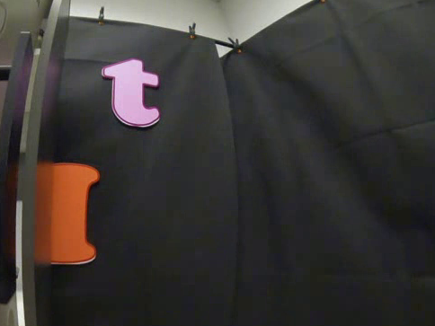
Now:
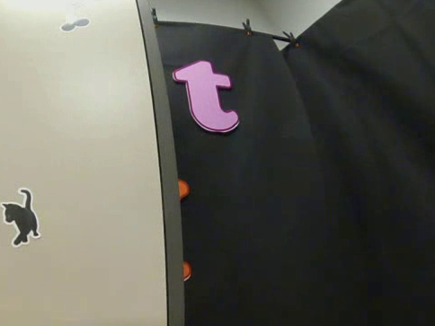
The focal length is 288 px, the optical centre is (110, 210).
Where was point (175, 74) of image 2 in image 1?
[104, 70]
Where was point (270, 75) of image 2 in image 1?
[200, 78]
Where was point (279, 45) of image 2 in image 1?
[221, 50]
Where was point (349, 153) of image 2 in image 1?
[270, 155]
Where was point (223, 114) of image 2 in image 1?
[144, 110]
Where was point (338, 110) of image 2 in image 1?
[265, 113]
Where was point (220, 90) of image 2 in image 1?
[146, 88]
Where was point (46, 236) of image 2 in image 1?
out of view
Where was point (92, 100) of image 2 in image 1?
out of view
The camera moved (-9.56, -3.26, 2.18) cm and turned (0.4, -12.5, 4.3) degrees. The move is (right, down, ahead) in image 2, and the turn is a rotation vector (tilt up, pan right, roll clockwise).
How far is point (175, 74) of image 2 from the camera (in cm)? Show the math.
In image 1: (104, 70)
Lens distortion: too large to triangulate
Depth ≈ 90.9 cm
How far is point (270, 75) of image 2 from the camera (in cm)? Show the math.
In image 1: (200, 78)
Lens distortion: too large to triangulate
Depth ≈ 87.9 cm
